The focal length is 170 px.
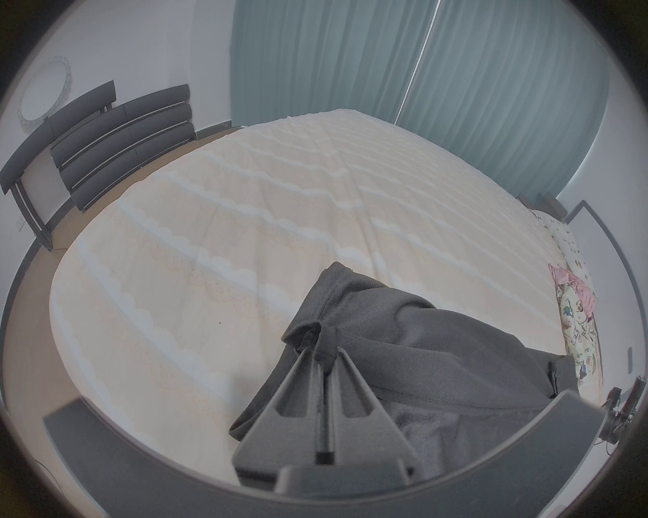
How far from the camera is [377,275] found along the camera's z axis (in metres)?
0.171

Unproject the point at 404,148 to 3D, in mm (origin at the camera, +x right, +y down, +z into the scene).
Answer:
(279, -380, 512)

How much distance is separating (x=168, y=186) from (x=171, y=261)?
13.6 cm

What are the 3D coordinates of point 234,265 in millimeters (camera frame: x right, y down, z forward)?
(-79, 6, 146)

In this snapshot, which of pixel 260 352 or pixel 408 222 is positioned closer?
pixel 260 352

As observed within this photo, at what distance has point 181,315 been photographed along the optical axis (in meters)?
0.110

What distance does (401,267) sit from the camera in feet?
0.609

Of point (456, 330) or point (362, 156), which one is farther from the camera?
point (362, 156)

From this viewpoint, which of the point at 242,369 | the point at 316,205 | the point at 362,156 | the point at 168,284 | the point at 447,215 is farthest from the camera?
the point at 362,156

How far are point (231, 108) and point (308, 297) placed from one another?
2.474 meters

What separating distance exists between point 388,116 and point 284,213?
149.8 cm

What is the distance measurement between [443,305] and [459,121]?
1.559m

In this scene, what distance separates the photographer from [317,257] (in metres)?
0.170

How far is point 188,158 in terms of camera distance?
0.228 metres

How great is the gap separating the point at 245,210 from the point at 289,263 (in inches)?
3.57

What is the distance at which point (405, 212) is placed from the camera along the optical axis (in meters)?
0.252

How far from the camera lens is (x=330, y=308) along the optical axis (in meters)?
0.121

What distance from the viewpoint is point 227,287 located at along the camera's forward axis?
0.436ft

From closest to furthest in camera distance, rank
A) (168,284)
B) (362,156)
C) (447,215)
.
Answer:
(168,284)
(447,215)
(362,156)

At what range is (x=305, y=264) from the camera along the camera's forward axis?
162 mm

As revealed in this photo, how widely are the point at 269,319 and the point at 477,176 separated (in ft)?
3.559

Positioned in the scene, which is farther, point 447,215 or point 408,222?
point 447,215

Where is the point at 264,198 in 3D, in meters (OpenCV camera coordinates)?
(-0.075, -0.076, 0.210)
